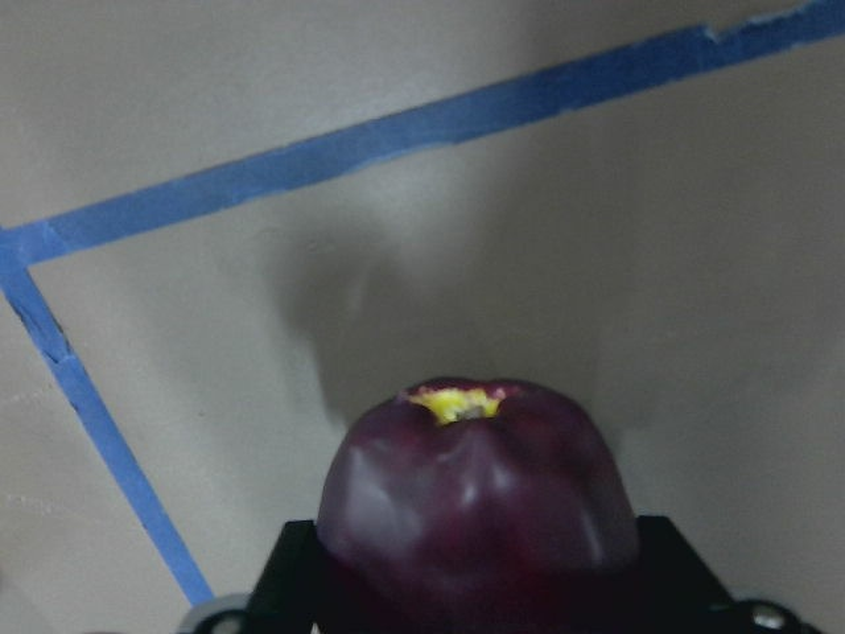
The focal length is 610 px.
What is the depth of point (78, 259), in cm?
16.9
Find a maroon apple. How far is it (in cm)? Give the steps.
Pixel: (477, 514)
Edge pixels: (321, 505), (630, 505)
Size in pixels = 630 - 321 = 309 px
True size ≈ 7.6 cm
Distance from the camera = focal length * true size / size in pixels = 610 * 7.6 / 309 = 15.0 cm
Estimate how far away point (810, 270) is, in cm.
15.9
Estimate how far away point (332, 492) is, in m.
0.151
